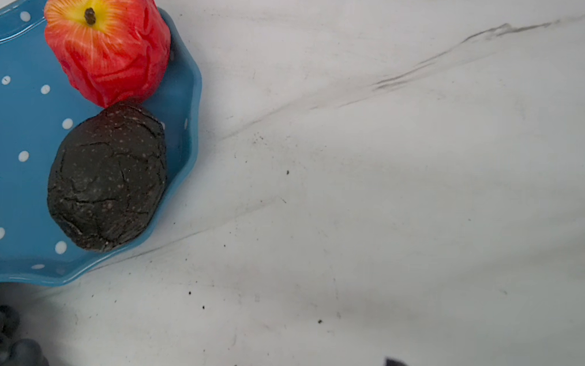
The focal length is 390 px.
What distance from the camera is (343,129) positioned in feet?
0.846

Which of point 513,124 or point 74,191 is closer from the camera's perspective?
point 74,191

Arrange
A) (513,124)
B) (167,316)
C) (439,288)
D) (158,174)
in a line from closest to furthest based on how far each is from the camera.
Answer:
(158,174)
(167,316)
(439,288)
(513,124)

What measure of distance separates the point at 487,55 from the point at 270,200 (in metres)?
0.165

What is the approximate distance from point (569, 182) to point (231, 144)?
0.192 metres

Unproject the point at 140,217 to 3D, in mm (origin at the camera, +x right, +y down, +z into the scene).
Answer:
(-79, 16, 187)

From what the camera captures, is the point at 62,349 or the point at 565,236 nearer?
the point at 62,349

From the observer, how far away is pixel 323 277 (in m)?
0.231

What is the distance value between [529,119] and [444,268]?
10.2 centimetres

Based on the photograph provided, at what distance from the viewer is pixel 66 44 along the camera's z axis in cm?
17.9

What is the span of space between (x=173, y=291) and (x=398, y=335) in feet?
0.410

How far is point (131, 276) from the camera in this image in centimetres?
21.9

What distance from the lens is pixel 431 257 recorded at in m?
0.241

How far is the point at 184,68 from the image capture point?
236mm

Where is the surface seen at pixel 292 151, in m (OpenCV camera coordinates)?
(-0.003, -0.019, 0.251)

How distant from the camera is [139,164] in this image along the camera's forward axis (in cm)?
18.0

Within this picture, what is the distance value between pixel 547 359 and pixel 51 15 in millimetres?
303

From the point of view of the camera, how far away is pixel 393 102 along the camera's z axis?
0.266 metres

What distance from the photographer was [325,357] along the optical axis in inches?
8.64

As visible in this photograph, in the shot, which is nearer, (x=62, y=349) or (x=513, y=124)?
(x=62, y=349)

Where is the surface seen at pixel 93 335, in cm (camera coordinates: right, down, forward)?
(-11.6, 8.3, 20.8)

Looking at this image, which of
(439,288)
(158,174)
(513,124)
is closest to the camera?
(158,174)

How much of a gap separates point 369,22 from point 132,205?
0.655ft
